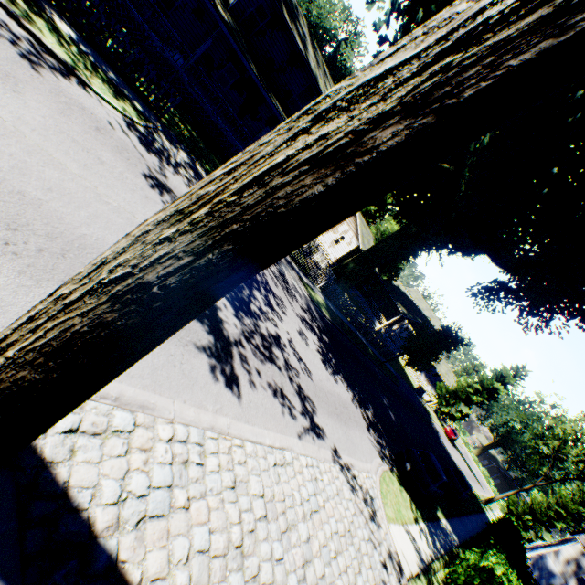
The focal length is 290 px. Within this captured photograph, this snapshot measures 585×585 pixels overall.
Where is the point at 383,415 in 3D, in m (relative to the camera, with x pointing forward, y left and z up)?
(17.81, -5.54, -7.49)

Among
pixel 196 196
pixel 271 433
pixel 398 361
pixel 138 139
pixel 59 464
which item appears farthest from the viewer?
pixel 398 361

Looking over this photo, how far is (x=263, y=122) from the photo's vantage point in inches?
946

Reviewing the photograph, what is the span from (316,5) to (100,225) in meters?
98.4

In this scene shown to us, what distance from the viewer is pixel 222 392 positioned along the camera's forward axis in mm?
6273

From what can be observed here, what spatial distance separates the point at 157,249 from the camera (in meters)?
1.61

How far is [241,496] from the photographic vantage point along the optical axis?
16.9 ft

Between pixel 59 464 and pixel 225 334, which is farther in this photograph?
pixel 225 334

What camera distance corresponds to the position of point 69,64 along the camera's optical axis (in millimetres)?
8266

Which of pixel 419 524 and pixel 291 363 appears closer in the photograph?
pixel 291 363

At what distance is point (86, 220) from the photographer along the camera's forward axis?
18.5 ft

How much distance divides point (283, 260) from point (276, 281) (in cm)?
368

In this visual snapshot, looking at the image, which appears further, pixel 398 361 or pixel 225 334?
pixel 398 361

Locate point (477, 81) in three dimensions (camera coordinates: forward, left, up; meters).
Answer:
(1.29, -0.82, 0.93)

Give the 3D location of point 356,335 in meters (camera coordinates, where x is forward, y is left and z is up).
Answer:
(24.97, -5.50, -3.71)

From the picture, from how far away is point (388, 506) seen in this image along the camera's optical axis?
10453 millimetres

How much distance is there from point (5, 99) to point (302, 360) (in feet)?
33.9

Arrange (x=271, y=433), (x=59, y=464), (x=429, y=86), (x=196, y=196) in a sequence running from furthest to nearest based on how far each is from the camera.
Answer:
1. (x=271, y=433)
2. (x=59, y=464)
3. (x=196, y=196)
4. (x=429, y=86)

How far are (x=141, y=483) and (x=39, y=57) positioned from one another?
1017 centimetres

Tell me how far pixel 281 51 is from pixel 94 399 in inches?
1005

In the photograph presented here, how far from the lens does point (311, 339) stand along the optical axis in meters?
13.7

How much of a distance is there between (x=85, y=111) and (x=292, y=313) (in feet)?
32.3

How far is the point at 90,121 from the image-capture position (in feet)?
25.3
